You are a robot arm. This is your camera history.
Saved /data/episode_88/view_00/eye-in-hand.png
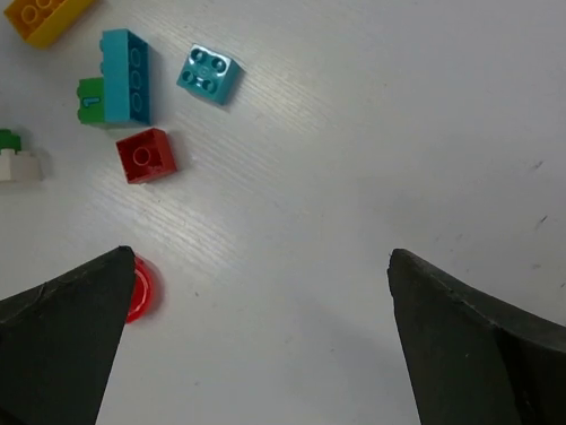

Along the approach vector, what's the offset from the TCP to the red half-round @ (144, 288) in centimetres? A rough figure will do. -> 8 cm from the fingertips.
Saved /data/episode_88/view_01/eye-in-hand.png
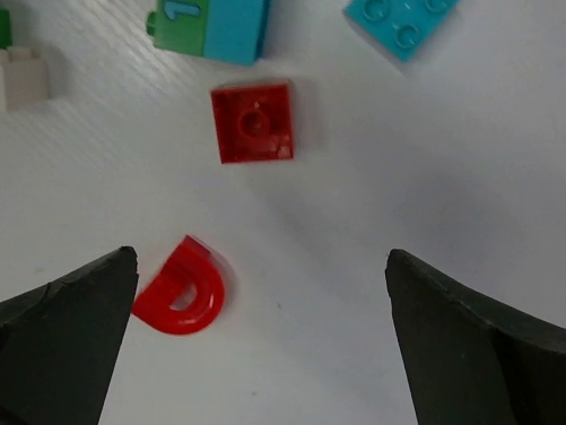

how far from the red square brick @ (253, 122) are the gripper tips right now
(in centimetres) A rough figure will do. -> 6 cm, roughly.
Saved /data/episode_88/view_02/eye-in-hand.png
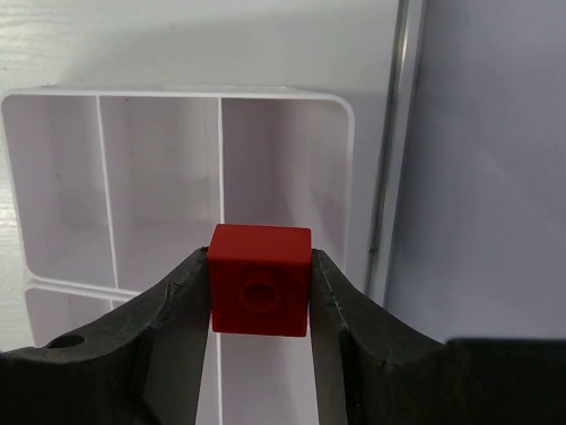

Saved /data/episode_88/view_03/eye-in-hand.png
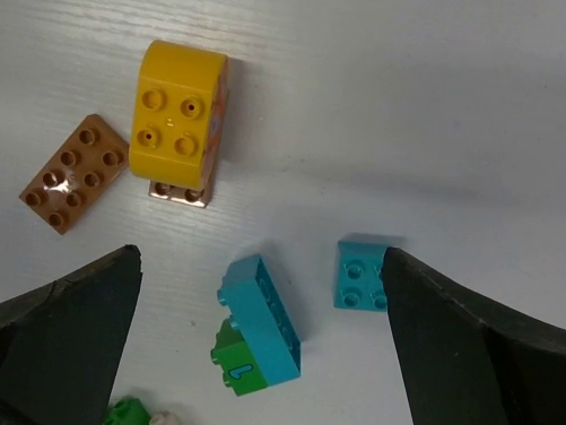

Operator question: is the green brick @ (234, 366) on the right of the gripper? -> Nope
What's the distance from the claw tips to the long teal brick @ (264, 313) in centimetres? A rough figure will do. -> About 9 cm.
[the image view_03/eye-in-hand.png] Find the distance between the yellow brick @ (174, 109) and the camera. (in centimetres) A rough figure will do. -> Depth: 18 cm.
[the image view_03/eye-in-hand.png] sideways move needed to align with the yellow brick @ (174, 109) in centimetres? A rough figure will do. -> About 4 cm left.
